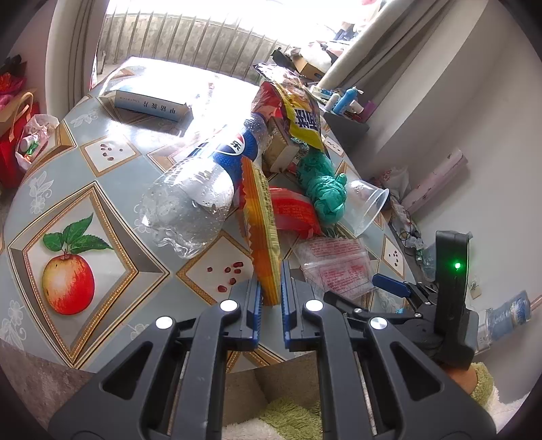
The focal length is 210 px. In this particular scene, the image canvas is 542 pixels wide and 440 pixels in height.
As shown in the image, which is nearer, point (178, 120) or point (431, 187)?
point (178, 120)

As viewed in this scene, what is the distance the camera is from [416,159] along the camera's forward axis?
1438 millimetres

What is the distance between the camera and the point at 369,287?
251 millimetres

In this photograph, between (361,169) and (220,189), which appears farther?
(361,169)

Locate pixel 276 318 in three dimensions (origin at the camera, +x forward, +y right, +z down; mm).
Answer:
(177, 4, 95)

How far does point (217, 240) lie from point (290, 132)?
0.512 feet

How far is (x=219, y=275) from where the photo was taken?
0.589ft

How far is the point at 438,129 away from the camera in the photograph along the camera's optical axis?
1.191 meters

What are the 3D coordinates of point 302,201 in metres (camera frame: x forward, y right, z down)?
(0.243, 0.036, -0.016)

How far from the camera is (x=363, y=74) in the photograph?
115.6cm

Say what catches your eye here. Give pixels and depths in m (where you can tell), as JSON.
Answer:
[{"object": "patterned table", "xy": [102, 162], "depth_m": 0.178}, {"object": "white box", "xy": [149, 101], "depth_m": 0.247}, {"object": "yellow chip bag", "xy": [301, 111], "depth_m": 0.265}, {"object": "empty Pepsi bottle", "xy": [203, 189], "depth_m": 0.146}, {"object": "green rug", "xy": [291, 416]}]

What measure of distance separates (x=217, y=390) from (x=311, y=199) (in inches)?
9.59

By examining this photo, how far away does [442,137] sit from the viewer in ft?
4.139

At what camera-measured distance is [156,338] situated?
54 millimetres

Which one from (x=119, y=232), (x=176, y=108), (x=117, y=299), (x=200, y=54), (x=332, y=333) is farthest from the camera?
(x=200, y=54)

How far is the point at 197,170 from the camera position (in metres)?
0.153

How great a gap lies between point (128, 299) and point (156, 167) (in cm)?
15.5

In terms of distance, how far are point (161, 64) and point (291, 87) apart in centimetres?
43.4
